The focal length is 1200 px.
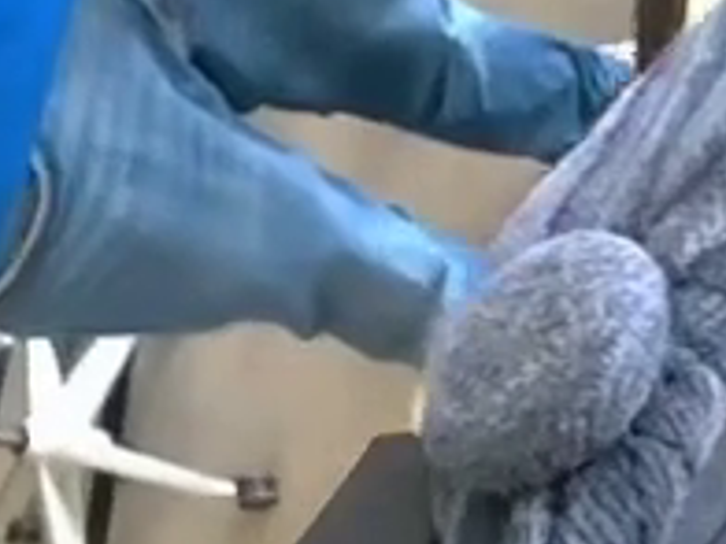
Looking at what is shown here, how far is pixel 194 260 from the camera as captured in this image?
2.639 feet

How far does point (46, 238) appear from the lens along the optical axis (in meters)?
0.713

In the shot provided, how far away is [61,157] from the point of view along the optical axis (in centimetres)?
69.0

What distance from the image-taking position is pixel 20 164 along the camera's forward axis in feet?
2.215

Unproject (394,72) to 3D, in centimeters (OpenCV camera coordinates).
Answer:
(2.6, -17.2, 103.5)

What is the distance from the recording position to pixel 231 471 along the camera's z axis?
1863mm

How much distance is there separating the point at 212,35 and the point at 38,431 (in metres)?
1.209

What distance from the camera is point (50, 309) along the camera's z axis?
771mm

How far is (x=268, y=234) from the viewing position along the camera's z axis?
2.764 ft

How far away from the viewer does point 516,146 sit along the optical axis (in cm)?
125.4

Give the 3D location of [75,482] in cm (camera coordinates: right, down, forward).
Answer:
(-48.2, 35.4, 199.9)

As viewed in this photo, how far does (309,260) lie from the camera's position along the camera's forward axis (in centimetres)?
89.2

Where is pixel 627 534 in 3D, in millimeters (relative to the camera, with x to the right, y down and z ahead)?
(17, 17, 78)

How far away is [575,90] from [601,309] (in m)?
1.198
